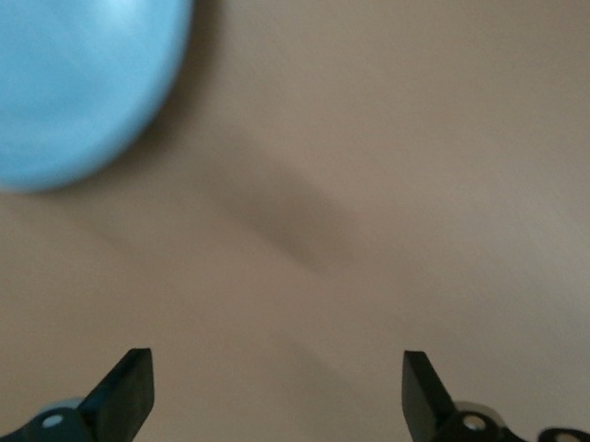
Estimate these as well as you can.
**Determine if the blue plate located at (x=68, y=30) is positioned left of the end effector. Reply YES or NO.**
YES.

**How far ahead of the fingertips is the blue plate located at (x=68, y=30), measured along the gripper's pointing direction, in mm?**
64 mm.

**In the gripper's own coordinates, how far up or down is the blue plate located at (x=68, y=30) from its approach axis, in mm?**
149 mm up.

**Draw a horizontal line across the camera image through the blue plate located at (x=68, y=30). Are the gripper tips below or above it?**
Below.

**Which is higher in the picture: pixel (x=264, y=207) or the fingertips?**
Pixel (x=264, y=207).

